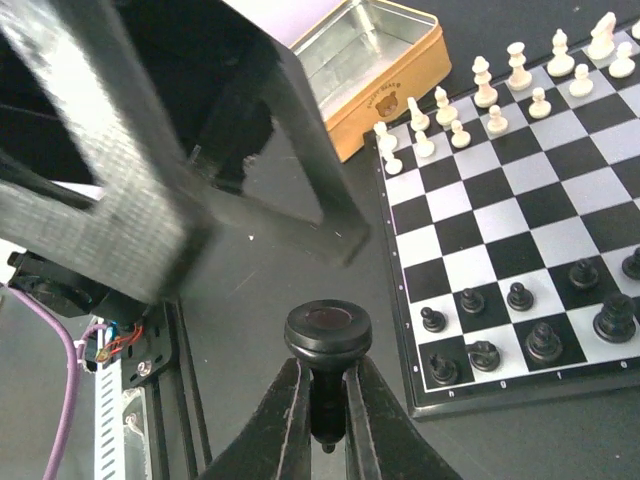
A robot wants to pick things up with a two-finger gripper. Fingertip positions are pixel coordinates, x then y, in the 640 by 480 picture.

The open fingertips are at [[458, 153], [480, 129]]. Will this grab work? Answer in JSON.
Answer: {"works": false, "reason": "misses"}

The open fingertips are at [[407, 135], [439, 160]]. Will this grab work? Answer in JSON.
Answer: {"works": true}

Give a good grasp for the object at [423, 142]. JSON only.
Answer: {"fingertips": [[414, 139], [436, 152]]}

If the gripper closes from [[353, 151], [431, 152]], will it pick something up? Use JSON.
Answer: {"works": false, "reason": "slips"}

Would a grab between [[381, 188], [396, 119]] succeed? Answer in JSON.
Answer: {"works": true}

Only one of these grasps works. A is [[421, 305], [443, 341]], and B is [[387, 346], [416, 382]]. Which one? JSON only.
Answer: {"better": "A", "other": "misses"}

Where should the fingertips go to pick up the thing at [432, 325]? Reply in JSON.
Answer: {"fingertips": [[417, 307], [448, 340]]}

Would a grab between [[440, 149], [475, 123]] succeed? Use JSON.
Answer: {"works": true}

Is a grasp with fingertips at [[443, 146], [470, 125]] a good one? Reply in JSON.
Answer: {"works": true}

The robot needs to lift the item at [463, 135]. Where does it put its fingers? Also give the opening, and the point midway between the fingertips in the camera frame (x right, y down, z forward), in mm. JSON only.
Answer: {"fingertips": [[442, 147], [473, 125]], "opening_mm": 33, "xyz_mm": [127, -93, 347]}

